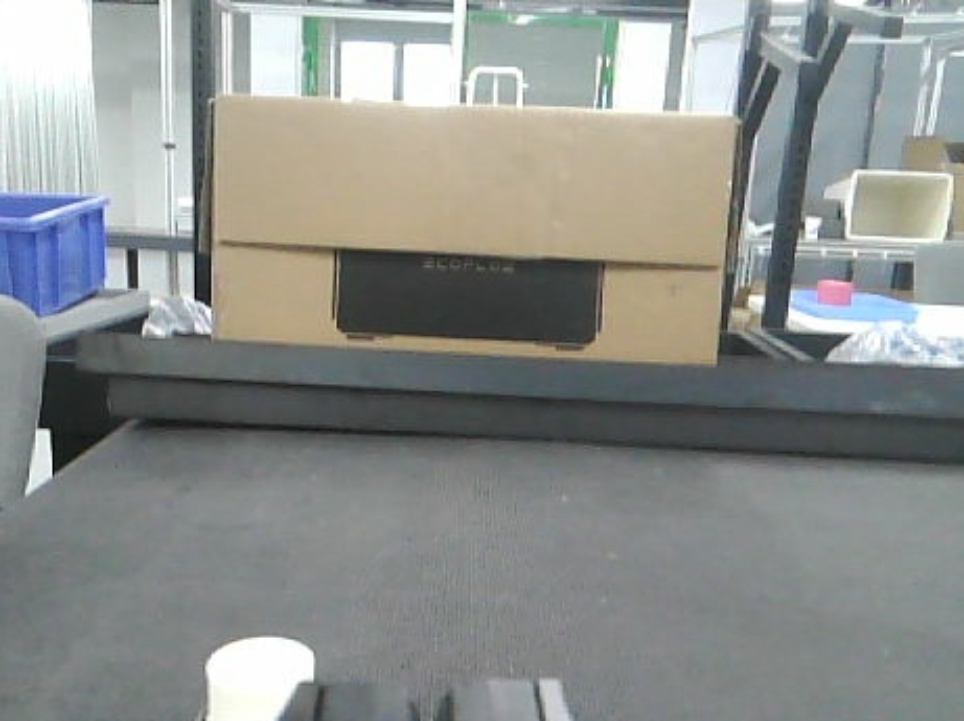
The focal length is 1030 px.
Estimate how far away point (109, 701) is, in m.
0.472
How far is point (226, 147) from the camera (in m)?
0.896
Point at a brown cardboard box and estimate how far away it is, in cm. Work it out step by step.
Pixel: (505, 230)
Opposite edges: (210, 217), (724, 240)
Size in pixels = sqrt((724 - 210)^2 + (240 - 217)^2) = 515 px
True size ≈ 46.5 cm
Depth = focal length * true size / size in pixels = 1030 * 46.5 / 515 = 93.0 cm
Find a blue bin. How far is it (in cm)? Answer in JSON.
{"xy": [36, 249], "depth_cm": 148.2}
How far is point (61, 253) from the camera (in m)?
1.596
